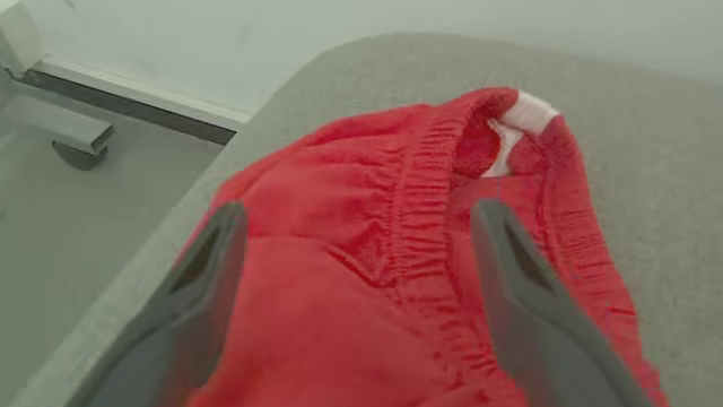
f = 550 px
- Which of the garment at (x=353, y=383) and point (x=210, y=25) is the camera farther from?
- point (x=210, y=25)
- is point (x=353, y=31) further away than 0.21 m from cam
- yep
